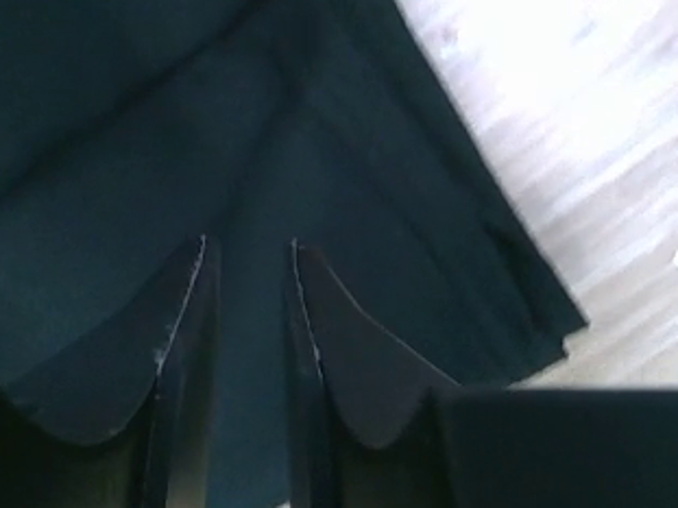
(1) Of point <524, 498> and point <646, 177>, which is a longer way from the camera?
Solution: Point <646, 177> is the farther one.
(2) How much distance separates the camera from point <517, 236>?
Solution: About 8.7 inches.
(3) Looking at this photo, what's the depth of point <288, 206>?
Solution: Roughly 8.3 inches from the viewpoint.
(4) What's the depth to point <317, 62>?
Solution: Close to 7.8 inches.
